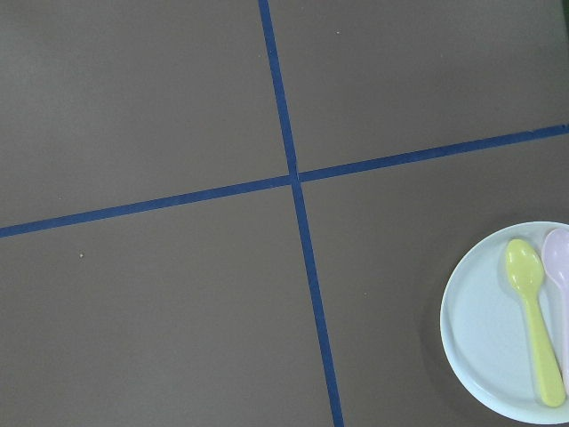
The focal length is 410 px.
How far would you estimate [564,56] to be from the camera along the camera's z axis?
0.393 meters

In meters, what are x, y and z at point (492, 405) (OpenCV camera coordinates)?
(0.193, 0.176, 0.383)

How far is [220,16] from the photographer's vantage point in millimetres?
428

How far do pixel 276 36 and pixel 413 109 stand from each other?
157 millimetres

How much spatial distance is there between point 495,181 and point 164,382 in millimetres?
388

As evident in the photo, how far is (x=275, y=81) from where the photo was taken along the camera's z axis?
0.421 m

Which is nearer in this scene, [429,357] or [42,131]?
[429,357]

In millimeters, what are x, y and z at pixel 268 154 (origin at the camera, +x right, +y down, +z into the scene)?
(-16, -63, 421)

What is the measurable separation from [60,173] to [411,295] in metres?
0.386

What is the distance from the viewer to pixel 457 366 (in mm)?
387

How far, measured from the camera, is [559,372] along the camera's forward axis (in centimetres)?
38.2

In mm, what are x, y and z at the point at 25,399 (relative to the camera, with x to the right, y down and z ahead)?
(-279, 198, 442)

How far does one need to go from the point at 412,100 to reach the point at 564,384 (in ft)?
0.995

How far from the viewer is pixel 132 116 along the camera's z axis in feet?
1.429

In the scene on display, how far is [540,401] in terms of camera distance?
384 mm

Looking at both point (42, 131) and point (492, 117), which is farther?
point (42, 131)

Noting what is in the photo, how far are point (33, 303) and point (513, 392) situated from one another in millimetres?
493

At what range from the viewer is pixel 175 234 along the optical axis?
0.430 metres

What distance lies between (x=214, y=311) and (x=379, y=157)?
0.750 ft

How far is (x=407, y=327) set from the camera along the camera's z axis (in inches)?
16.00

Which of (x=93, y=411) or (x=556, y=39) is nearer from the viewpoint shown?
(x=556, y=39)
